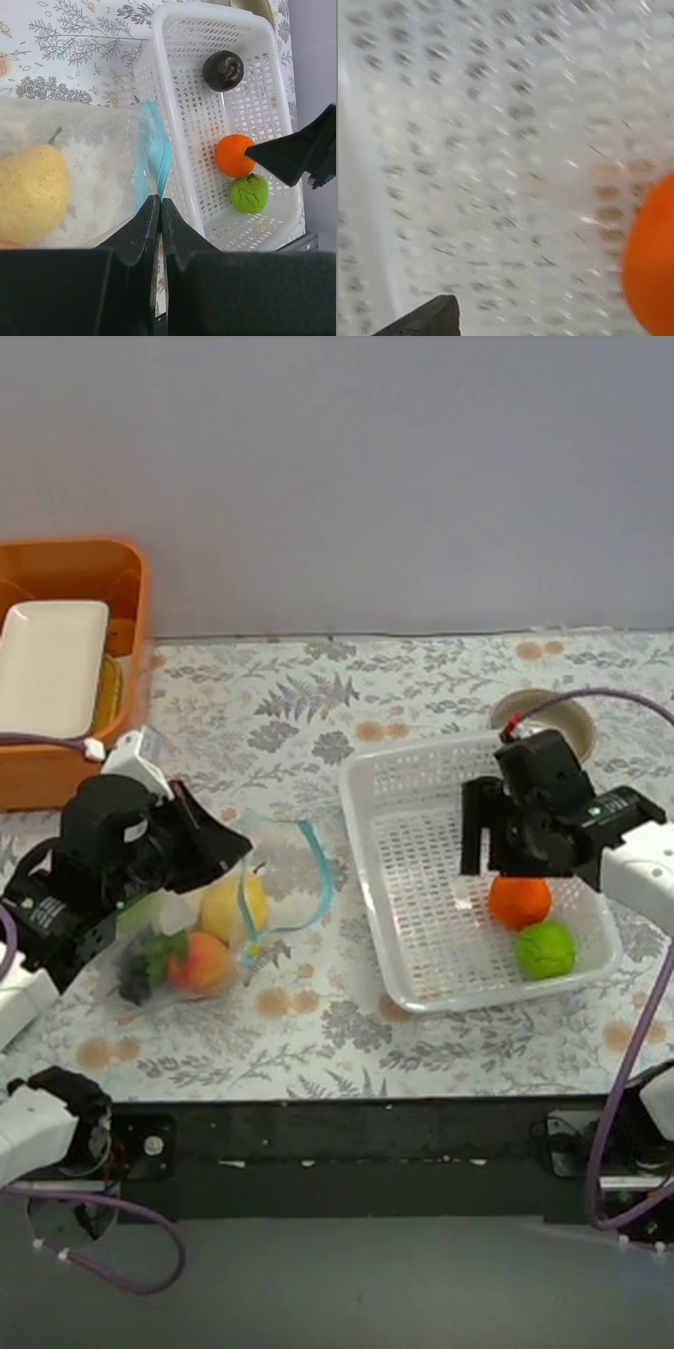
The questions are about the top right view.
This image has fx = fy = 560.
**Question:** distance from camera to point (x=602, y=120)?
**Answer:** 9.2 inches

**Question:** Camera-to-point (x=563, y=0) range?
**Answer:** 9.1 inches

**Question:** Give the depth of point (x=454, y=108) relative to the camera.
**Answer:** 9.9 inches

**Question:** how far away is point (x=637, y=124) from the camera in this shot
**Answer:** 9.0 inches

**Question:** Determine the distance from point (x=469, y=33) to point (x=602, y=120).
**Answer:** 2.6 inches

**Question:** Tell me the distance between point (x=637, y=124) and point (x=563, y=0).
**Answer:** 2.2 inches

